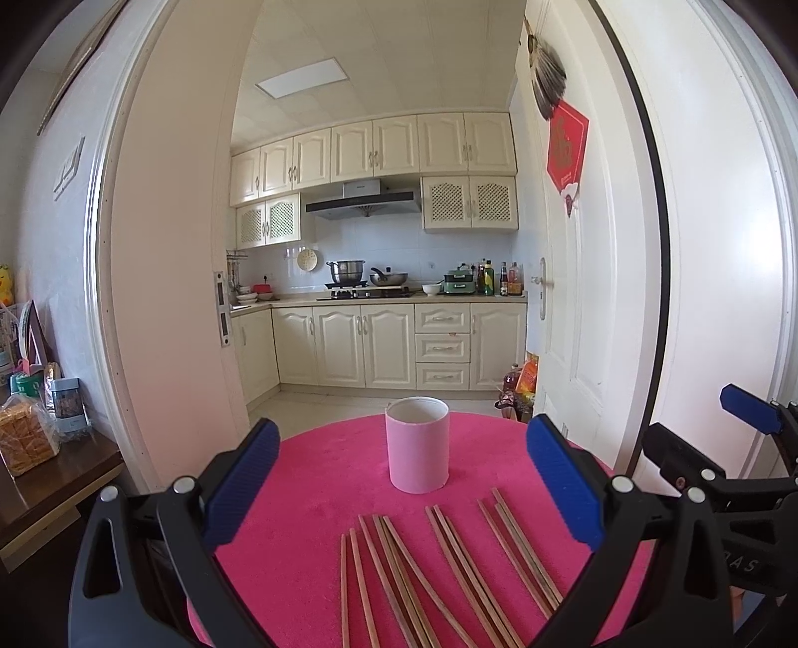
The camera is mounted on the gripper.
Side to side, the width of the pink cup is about seventy-eight millimetres.
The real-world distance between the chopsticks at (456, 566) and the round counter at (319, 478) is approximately two hundred thirty-five millimetres.
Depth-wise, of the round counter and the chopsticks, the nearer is the chopsticks.
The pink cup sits three hundred forty-nine millimetres from the camera.
